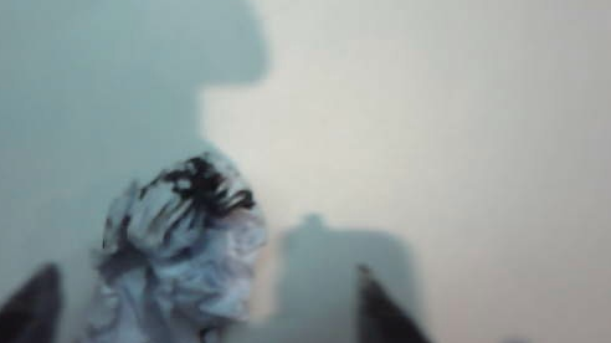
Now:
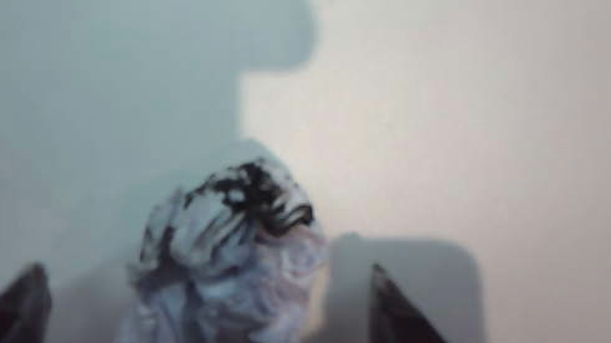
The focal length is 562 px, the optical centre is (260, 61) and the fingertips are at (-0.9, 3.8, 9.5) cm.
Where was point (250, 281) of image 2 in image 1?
[200, 260]
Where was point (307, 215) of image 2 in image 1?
[247, 199]
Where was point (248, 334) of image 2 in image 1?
[199, 305]
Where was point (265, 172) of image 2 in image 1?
[209, 163]
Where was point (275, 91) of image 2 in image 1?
[231, 104]
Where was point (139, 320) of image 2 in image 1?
[103, 298]
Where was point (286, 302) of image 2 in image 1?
[233, 277]
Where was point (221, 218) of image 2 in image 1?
[172, 204]
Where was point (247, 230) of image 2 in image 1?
[196, 215]
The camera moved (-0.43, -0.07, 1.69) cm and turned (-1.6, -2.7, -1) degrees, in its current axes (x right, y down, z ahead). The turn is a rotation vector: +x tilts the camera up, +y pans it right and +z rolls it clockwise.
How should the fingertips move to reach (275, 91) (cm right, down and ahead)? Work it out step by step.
Match in image 1: (231, 104)
Lens distortion: small
Corrected for the turn = (231, 104) rotated by (1.6, 2.7, 1) degrees = (257, 88)
Shift in x = 257 - 275 = -18 px
Pixels from centre = 257 - 260 = -3 px
Depth = (focal length * move right - pixels from centre * move ahead) / shift = (562 * (-0.43) - (-3) * 1.69) / (-18) = (-241.66 - (-5.07)) / (-18) = -236.59 / (-18) = 13.1 cm
Right of the camera = (x - centre x) * depth / focal length = (275 - 260) * 13.1 / 562 = 0.3 cm
Down from the camera = (y - centre y) * depth / focal length = (91 - 61) * 13.1 / 562 = 0.7 cm
Offset = (right, down, depth) - fingertips = (0.3, 0.7, 13.1) - (-0.9, 3.8, 9.5) = (1.2, -3.1, 3.6) cm
Between the fingers? no
